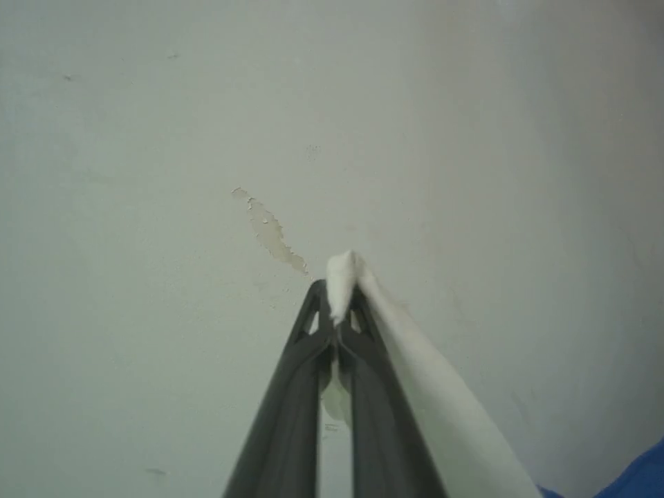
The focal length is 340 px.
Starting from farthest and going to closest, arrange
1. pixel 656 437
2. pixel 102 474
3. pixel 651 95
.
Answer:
pixel 651 95, pixel 656 437, pixel 102 474

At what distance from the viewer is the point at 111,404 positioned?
23.7 centimetres

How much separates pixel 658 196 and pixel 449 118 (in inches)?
10.02

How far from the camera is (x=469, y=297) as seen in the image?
295 millimetres

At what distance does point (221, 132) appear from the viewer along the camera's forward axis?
281mm

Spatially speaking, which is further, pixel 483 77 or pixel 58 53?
pixel 483 77

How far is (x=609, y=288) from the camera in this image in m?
0.319

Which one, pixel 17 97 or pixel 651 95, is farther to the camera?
pixel 651 95

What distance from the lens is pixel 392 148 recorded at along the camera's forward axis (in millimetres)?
305

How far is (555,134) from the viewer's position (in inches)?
13.28

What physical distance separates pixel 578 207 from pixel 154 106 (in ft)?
1.314

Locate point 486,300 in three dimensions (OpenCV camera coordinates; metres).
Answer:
(0.136, 0.046, 0.297)

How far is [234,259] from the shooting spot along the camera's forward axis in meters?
0.267

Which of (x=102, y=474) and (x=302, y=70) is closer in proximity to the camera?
(x=102, y=474)

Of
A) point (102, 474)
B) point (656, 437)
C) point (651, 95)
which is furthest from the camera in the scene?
point (651, 95)

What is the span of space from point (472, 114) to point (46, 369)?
404 millimetres

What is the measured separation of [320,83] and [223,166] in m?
0.116

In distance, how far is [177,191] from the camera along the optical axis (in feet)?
0.878

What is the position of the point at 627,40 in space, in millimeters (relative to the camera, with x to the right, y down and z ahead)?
(357, -253, 377)

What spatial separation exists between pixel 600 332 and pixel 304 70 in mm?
367

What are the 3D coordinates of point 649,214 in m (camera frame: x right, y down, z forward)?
(0.339, -0.037, 0.342)

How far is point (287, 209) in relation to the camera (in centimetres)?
28.0

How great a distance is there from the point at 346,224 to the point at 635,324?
0.302 metres
